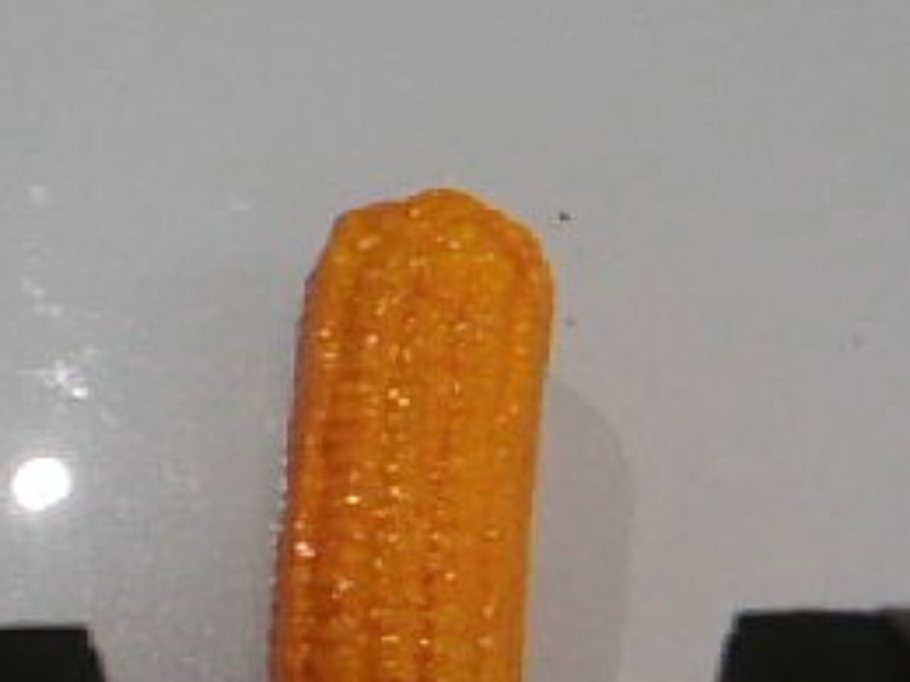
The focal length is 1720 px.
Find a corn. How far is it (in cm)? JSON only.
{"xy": [432, 288], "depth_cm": 30.0}
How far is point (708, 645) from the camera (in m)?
0.30
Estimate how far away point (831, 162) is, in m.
0.36
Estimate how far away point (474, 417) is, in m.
0.29
